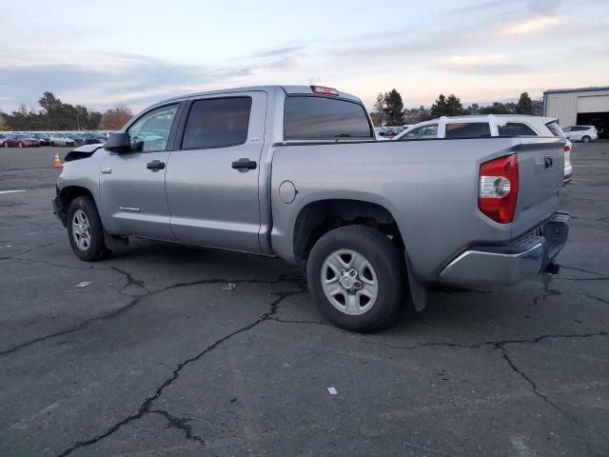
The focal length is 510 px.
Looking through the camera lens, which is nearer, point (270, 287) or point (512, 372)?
point (512, 372)

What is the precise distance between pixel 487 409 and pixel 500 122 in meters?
8.25

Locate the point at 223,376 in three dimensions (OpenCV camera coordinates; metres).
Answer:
(-0.54, 0.98, 3.40)

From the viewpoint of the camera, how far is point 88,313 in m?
4.61

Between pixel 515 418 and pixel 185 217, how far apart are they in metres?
3.46

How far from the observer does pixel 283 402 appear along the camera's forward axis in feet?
10.1

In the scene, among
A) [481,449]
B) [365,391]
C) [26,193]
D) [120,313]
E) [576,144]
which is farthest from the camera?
[576,144]

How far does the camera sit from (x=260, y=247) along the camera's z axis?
4.54 meters

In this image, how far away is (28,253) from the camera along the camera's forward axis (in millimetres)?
6875

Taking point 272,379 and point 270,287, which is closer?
point 272,379

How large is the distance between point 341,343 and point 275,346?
19.5 inches

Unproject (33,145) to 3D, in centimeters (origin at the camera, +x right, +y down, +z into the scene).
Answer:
(-2757, -848, 5238)

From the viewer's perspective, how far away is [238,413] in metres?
2.96

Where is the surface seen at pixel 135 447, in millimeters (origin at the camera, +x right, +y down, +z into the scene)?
(-875, 1131, 2664)

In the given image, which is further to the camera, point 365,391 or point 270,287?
point 270,287

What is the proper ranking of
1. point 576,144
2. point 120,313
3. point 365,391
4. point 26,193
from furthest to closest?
point 576,144
point 26,193
point 120,313
point 365,391

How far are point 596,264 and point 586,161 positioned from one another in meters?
20.2

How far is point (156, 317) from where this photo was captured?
14.7ft

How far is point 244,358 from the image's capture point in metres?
3.66

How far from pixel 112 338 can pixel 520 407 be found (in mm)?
2971

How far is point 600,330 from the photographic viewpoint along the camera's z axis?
400 centimetres

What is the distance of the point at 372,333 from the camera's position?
158 inches

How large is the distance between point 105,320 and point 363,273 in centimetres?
228
